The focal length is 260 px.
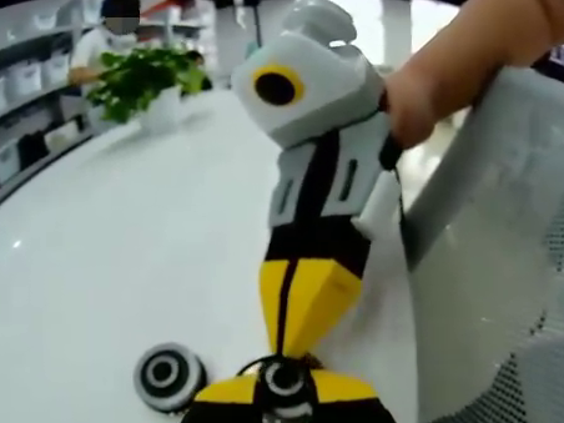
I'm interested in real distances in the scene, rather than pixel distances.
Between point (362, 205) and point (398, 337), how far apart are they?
9.7 cm

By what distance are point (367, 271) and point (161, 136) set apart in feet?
2.230

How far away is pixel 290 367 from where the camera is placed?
4.51 inches

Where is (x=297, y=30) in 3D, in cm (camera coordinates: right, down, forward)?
(0.8, -10.1, 12.2)

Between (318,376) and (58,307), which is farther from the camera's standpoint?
(58,307)

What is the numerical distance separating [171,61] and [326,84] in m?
0.682

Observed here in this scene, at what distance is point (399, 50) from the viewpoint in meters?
4.034

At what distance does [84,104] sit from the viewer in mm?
2045

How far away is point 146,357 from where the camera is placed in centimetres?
12.3

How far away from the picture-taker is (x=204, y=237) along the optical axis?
0.250 m

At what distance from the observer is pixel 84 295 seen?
0.192m

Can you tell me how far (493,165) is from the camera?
0.167 meters

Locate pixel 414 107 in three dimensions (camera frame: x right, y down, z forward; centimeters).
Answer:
(9.4, -7.7, 16.3)

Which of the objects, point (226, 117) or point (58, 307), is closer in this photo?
point (58, 307)

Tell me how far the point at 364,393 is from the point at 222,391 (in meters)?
0.054

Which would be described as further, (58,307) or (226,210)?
(226,210)

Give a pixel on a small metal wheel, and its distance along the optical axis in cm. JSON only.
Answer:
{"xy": [285, 391], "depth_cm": 10.4}

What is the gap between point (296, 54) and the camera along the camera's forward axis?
0.117m
